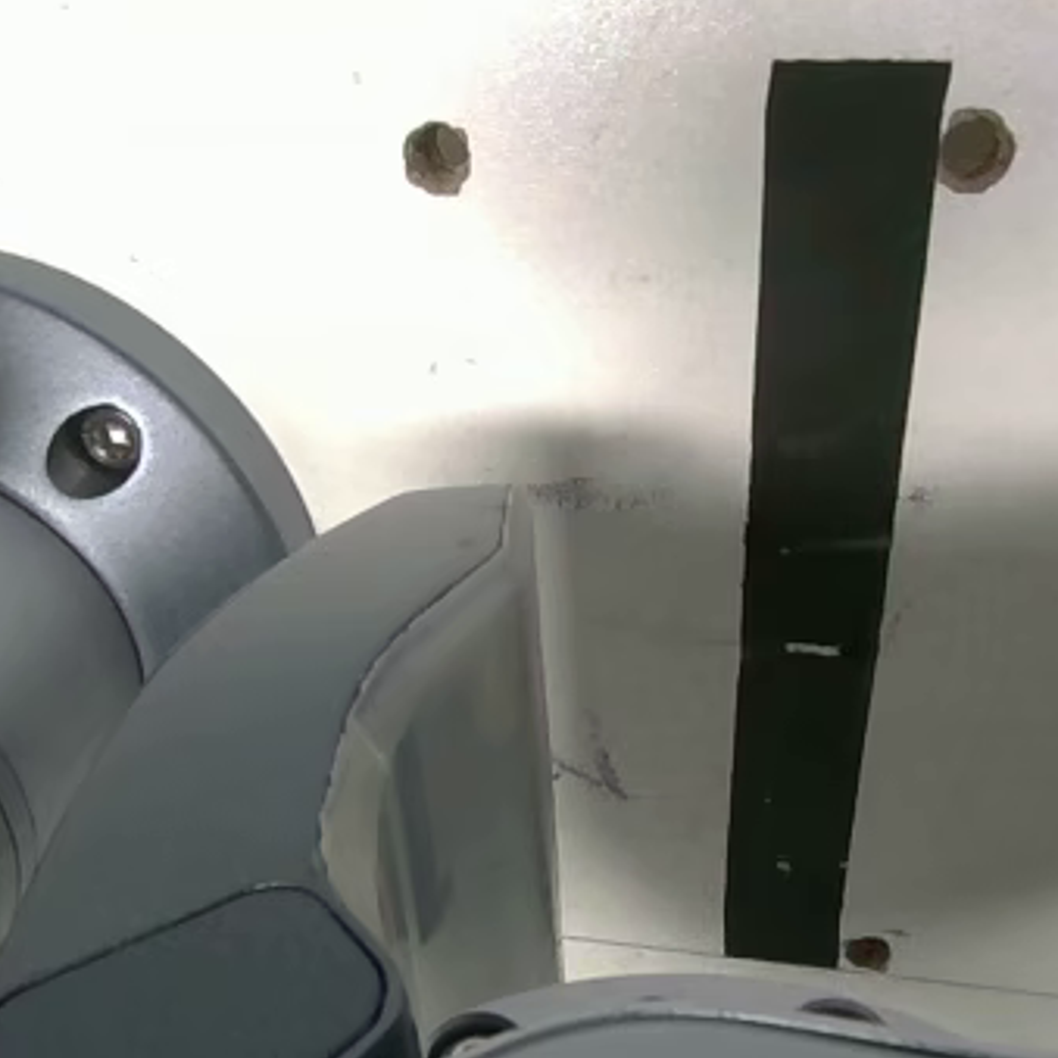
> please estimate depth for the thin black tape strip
17 cm
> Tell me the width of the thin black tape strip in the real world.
2 cm
